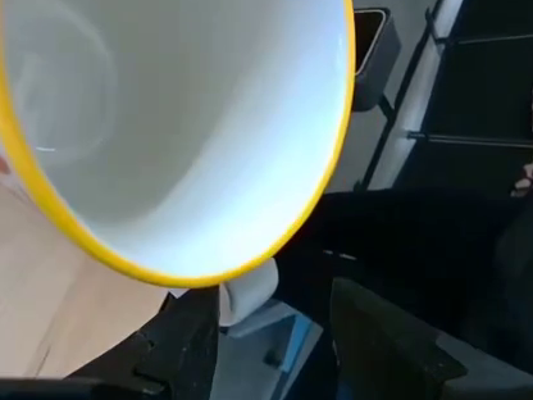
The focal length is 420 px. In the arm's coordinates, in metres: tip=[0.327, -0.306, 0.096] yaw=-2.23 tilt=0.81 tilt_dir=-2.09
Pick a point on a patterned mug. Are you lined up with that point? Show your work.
Patterned mug: pixel (168, 190)
Going straight down, the gripper lands at: (96, 229)
Offset right in the picture ≈ -0.006 m, after correcting for the viewing angle (in raw pixels, the point is right of the landing spot)
Offset up in the picture ≈ 0.024 m
Picture right, in the arm's axes = (cos(yaw), sin(yaw)) = (cos(-2.23), sin(-2.23)) = (-0.612, -0.790)
Picture up, in the arm's axes = (-sin(yaw), cos(yaw)) = (0.790, -0.612)
Move = offset right × picture right + offset up × picture up = -0.006 × (-0.612, -0.790) + 0.024 × (0.790, -0.612) = (0.023, -0.010) m
Goal = tip + move = (0.327, -0.306) + (0.023, -0.010) = (0.350, -0.316) m
Length of the move = √(0.023² + (-0.010)²) = 0.025 m
Lined up (within 0.02 m)? 0.025 ≥ 0.02, so no
